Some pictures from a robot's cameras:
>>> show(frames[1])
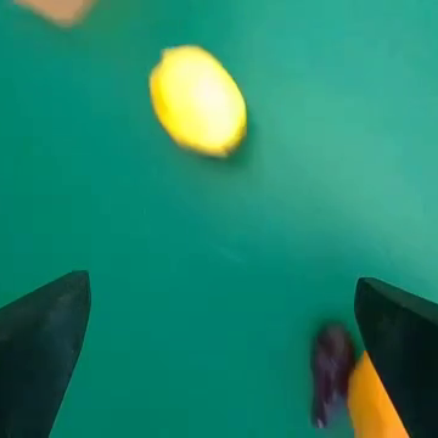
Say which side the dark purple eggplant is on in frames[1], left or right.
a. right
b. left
a.
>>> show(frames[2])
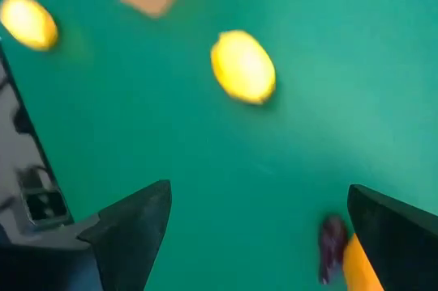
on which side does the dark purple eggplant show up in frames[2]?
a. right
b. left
a.
